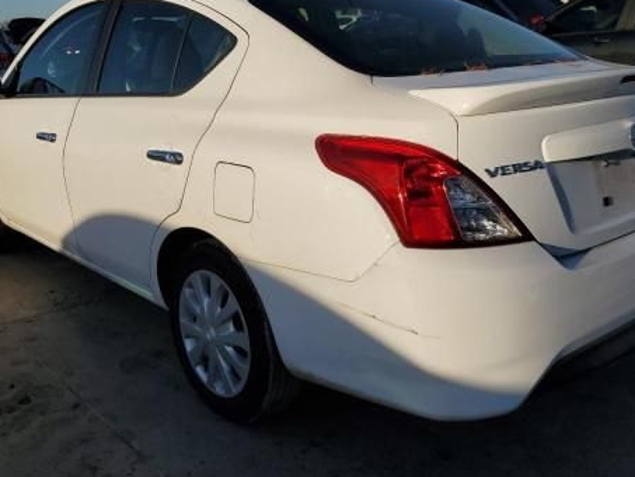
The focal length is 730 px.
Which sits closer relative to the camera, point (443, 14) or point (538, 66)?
point (538, 66)

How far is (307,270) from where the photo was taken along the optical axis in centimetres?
208

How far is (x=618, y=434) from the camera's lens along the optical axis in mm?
2502

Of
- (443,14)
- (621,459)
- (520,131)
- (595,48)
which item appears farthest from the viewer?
(595,48)

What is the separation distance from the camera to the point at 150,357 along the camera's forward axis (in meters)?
3.14

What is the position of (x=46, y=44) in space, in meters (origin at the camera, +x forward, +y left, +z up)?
(3.73, 1.40, 1.01)

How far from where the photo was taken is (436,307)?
1.87m

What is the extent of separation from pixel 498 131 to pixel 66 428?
180cm

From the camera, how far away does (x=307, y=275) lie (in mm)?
2085

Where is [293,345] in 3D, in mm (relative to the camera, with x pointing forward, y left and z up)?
(2218, 72, -323)

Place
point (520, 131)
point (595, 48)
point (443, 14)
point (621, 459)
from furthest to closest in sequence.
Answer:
point (595, 48) → point (443, 14) → point (621, 459) → point (520, 131)

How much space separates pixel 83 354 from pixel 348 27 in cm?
180

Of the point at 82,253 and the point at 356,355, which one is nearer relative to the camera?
the point at 356,355

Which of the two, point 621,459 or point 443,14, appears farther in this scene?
point 443,14

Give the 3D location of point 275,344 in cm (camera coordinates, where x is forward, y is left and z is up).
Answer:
(233, 13, -33)

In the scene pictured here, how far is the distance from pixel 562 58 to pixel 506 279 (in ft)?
3.91

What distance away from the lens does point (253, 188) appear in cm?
221

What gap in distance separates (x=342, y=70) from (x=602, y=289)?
99 cm

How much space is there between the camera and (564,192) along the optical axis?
2.03 metres

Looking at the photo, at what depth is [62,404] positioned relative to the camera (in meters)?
2.76

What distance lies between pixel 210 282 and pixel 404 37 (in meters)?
1.11

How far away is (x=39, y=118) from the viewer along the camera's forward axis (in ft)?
11.4

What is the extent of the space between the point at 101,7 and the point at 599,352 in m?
2.53
